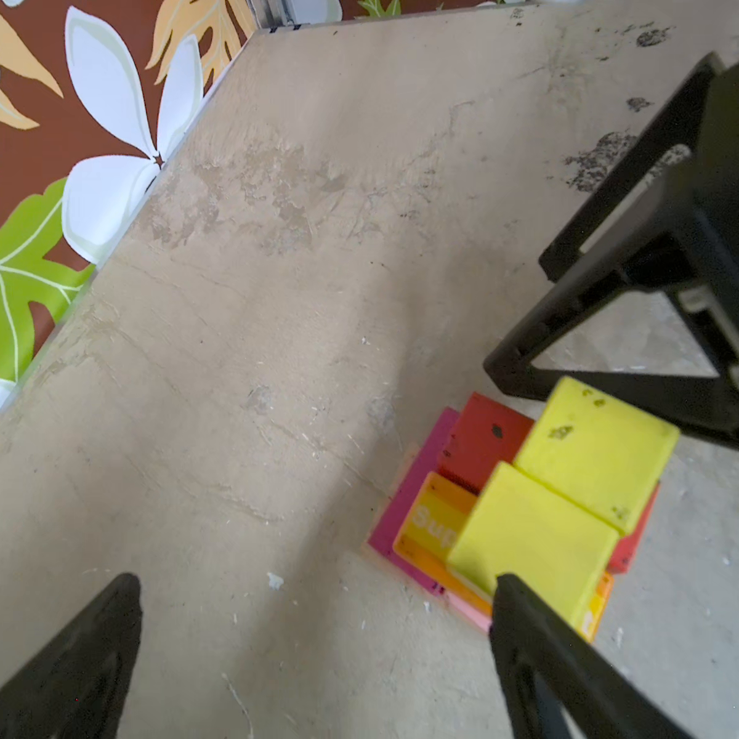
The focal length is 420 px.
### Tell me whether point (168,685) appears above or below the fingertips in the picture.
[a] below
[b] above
a

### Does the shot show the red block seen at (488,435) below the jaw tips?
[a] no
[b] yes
a

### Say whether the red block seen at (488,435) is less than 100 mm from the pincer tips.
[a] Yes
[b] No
a

